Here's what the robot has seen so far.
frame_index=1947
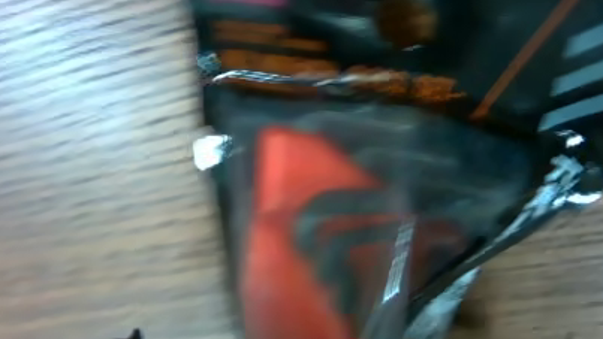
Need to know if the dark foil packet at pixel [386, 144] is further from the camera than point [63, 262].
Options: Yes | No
No
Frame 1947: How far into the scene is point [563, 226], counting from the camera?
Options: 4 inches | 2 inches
4 inches
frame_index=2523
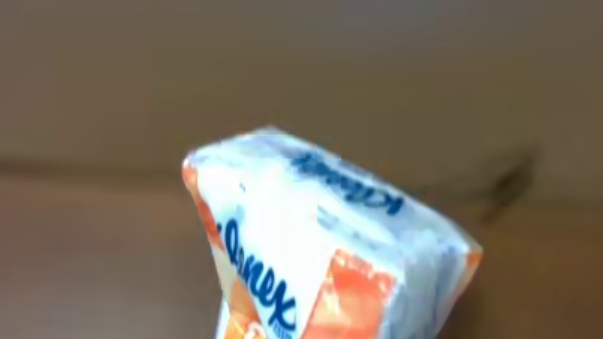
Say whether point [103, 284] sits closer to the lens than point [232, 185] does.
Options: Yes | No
No
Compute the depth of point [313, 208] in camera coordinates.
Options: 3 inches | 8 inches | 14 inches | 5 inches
3 inches
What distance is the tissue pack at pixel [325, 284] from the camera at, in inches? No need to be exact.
3 inches
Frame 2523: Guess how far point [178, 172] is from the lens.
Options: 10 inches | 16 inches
16 inches
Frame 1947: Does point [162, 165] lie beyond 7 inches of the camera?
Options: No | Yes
No
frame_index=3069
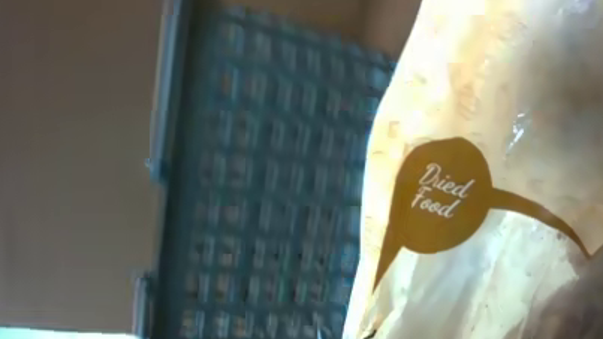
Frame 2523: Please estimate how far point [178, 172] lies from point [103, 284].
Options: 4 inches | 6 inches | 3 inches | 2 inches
4 inches
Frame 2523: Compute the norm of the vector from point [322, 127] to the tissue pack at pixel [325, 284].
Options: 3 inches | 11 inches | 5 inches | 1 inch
11 inches
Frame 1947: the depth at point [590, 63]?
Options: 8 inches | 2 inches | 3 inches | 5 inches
3 inches
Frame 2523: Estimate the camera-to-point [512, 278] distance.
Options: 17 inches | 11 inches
11 inches
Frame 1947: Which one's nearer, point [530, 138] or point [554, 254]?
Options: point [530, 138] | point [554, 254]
point [530, 138]
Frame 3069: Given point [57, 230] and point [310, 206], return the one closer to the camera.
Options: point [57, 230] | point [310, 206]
point [310, 206]
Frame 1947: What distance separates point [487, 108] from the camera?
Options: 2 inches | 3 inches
3 inches
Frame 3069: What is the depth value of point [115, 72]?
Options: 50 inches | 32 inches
32 inches
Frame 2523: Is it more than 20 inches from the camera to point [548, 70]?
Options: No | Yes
No
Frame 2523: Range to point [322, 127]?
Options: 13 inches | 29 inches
13 inches
